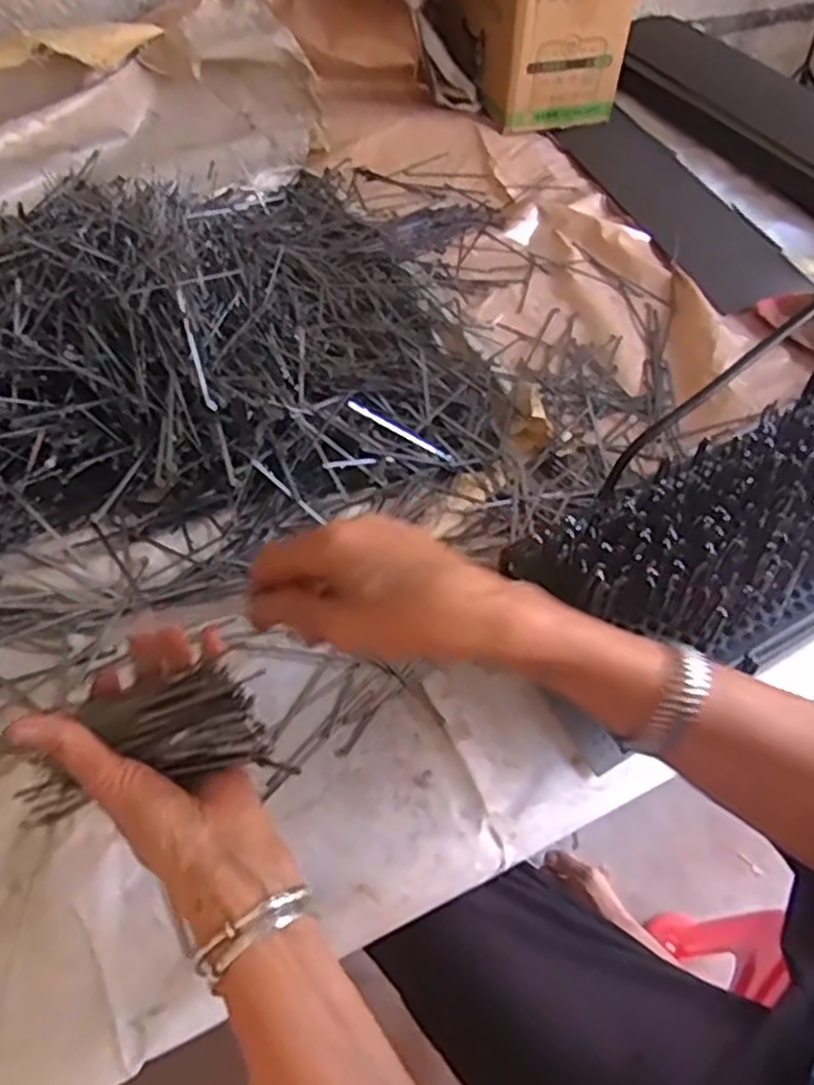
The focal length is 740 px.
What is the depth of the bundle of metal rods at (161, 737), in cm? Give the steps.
Edge pixels: (26, 821), (297, 767)
Actual size ~ 15.5 cm
Size in the image = sqrt((297 - 26)**2 + (821 - 767)**2) = 276 px
Distance = focal length * actual size / size in the image = 740 * 15.5 / 276 = 41.6 cm
